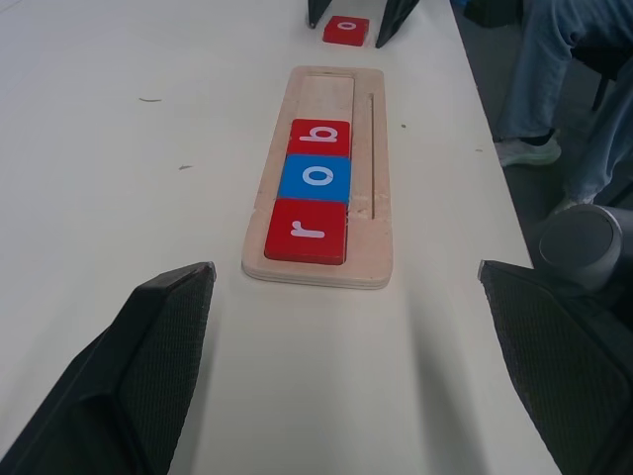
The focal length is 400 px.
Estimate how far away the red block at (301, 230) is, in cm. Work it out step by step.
Actual size ~ 3.2 cm
Endpoints: (269, 228), (345, 234)
Size in pixels = sqrt((345 - 269)**2 + (234 - 228)**2) = 76 px
Distance from the camera = focal length * actual size / size in pixels = 400 * 3.2 / 76 = 16.8 cm
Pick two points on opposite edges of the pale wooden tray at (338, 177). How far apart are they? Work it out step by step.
Actual size ~ 6.2 cm
Endpoints: (263, 174), (388, 179)
Size in pixels = sqrt((388 - 263)**2 + (179 - 174)**2) = 125 px
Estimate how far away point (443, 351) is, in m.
0.144
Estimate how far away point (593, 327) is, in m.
0.066
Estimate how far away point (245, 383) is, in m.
0.135
